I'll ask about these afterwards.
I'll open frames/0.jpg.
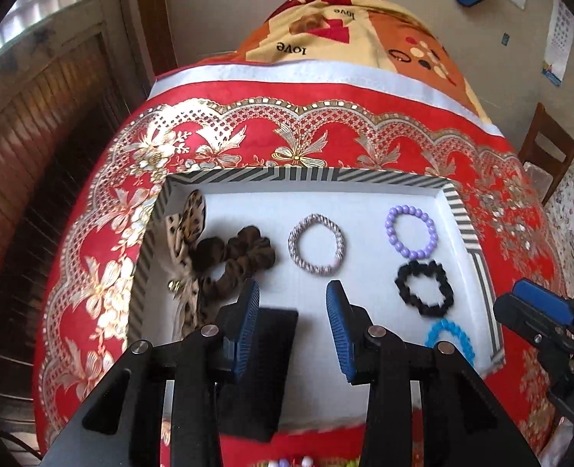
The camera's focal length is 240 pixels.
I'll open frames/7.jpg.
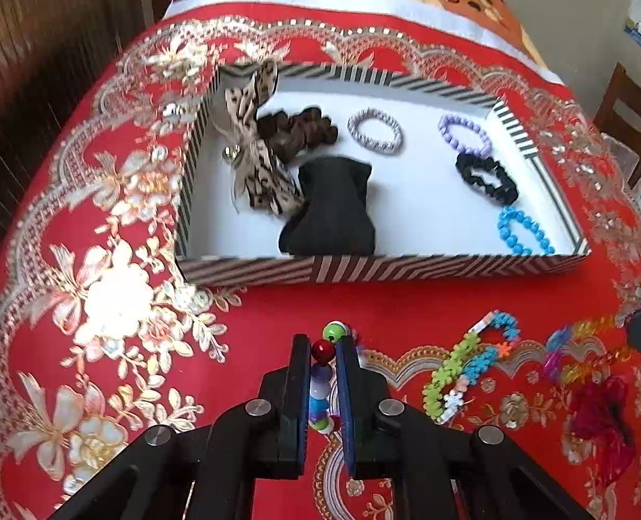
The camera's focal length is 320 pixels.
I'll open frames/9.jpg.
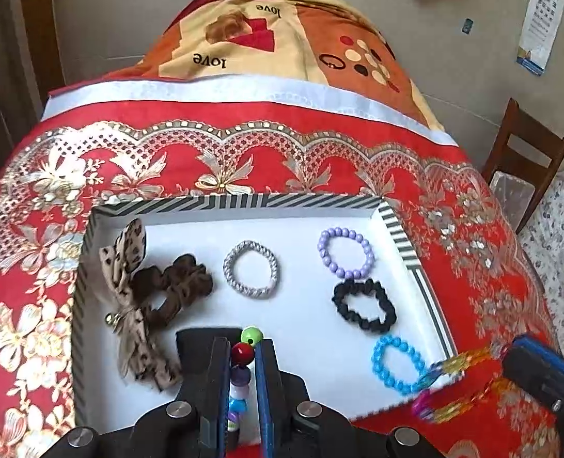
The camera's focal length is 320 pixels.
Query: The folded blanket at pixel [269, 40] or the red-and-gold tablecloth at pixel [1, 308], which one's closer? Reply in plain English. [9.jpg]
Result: The red-and-gold tablecloth is closer.
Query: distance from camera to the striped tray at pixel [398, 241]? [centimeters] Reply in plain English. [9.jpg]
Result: Approximately 35.0 cm.
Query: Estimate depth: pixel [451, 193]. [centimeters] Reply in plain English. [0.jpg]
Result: Close to 23.4 cm.
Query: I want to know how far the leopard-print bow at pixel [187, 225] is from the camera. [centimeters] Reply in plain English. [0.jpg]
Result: Roughly 18.0 cm.
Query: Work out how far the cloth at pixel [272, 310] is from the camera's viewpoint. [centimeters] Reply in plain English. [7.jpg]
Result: That's 19.9 cm.
